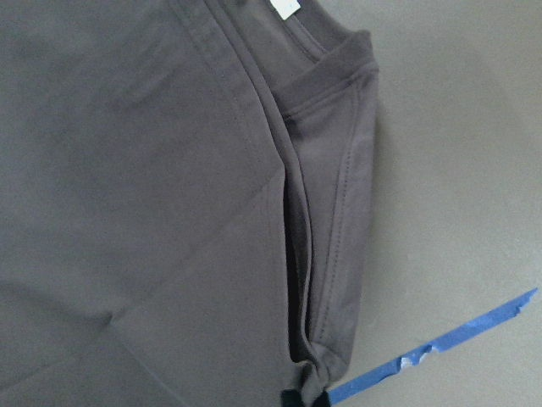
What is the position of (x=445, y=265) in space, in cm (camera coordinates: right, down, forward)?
(10.7, 3.9, 24.0)

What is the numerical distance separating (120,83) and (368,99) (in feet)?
0.544

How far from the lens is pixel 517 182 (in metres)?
0.226

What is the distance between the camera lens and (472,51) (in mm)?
222

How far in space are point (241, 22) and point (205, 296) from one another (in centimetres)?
17.4

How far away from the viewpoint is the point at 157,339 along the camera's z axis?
259 mm

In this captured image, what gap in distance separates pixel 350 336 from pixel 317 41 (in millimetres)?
166

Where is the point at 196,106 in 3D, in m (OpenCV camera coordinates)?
(-0.049, -0.062, 0.255)

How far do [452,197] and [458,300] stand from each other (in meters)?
0.064

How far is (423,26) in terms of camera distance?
22.5 centimetres

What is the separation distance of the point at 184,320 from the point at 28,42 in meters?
0.222

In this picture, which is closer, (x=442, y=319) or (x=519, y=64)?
(x=519, y=64)

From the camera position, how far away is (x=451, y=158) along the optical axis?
23.2 centimetres

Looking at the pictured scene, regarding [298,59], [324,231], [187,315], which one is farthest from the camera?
[187,315]

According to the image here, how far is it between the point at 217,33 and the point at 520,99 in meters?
0.184

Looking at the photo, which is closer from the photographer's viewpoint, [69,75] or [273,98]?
[273,98]

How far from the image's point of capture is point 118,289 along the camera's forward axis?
271 mm

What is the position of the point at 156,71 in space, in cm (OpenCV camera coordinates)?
(-7.7, -8.7, 26.0)

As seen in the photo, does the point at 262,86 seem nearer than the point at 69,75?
Yes

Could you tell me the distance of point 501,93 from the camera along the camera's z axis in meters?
0.222

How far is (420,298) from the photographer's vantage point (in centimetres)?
24.6

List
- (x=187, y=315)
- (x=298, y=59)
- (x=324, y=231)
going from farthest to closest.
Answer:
(x=187, y=315) → (x=298, y=59) → (x=324, y=231)

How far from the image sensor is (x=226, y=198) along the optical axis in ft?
0.829
